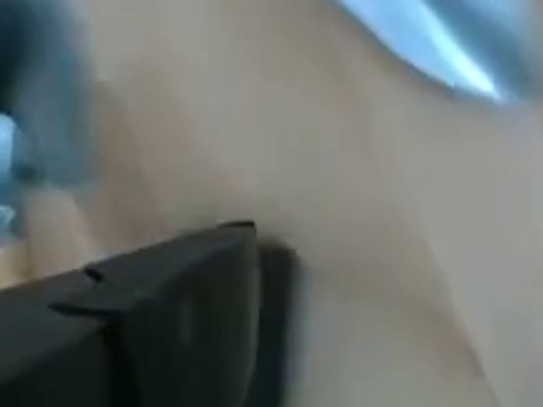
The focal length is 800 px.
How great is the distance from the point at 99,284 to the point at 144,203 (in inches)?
6.28

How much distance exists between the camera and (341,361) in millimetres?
236

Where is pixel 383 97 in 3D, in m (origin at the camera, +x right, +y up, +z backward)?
(0.031, 0.030, -0.219)

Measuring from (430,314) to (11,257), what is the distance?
0.12 metres

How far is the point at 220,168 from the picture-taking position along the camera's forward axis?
0.23m

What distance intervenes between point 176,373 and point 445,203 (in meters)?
0.16

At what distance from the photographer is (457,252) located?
0.744ft

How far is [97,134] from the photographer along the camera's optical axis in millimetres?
227

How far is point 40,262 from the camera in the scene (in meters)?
0.24

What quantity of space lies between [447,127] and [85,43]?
0.338ft

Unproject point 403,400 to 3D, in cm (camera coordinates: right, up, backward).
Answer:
(3.9, -5.7, -23.6)

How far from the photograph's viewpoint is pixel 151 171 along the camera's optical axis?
8.99 inches

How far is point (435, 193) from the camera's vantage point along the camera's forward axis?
22.4cm

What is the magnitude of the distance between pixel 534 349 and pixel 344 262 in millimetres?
61

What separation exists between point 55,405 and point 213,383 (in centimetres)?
3.7

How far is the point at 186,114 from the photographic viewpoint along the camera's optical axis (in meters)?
0.22

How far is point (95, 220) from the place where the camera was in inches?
9.15

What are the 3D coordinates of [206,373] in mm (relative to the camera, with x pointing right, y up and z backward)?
(-6, -17, -83)
